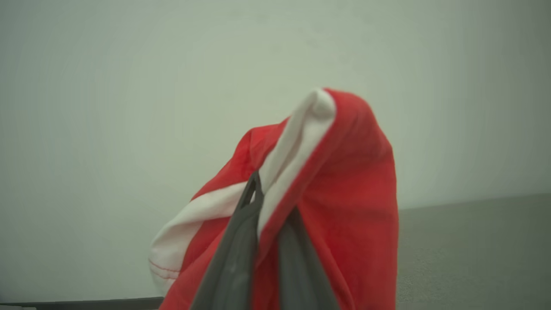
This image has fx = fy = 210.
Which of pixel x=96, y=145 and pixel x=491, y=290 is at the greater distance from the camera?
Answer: Looks like pixel x=96, y=145.
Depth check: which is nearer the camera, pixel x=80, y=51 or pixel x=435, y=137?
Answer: Pixel x=80, y=51, by the look of it.
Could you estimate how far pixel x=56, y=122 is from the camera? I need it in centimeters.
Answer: Approximately 49.4 centimeters.
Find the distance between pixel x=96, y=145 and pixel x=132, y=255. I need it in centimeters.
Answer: About 34.0 centimeters.
